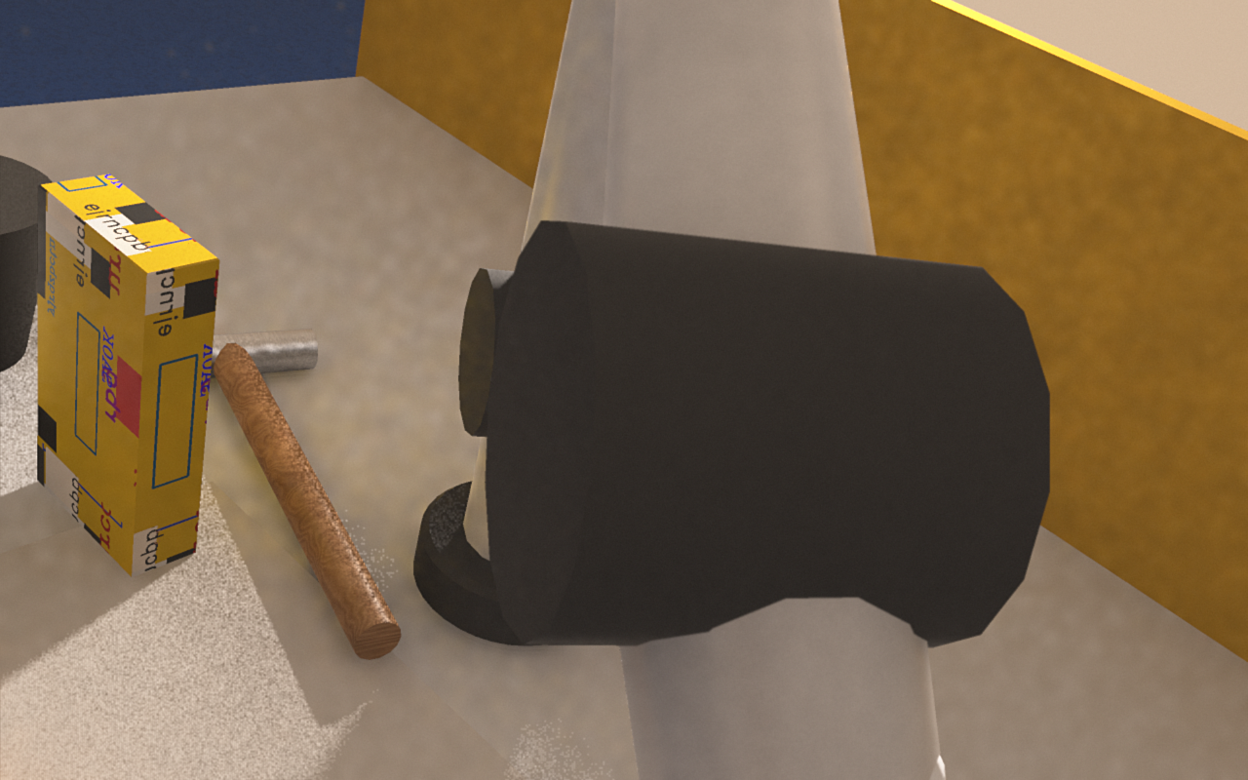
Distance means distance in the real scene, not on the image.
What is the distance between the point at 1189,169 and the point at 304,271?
1.995 feet

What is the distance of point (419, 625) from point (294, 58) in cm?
267.4

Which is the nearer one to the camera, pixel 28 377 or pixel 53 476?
pixel 53 476

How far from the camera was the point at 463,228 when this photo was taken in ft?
3.658

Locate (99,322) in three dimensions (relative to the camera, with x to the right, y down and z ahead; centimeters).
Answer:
(-24.9, -3.2, 63.7)

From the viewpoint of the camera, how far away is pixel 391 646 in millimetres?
678

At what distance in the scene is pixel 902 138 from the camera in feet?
3.072

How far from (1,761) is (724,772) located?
1.441ft

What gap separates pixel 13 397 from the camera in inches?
31.09

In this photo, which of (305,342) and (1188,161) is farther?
(305,342)

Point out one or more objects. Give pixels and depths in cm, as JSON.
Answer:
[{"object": "hammer", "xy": [300, 481], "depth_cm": 74.4}]

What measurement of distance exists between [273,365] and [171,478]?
0.198 meters

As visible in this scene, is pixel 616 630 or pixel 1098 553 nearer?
pixel 616 630

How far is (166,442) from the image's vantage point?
2.152 ft

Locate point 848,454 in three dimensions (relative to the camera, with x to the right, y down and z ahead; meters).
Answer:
(0.040, 0.012, 0.240)

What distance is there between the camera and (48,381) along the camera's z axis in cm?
69.1

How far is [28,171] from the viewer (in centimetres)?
80.8

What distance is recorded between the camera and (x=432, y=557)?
70.6cm
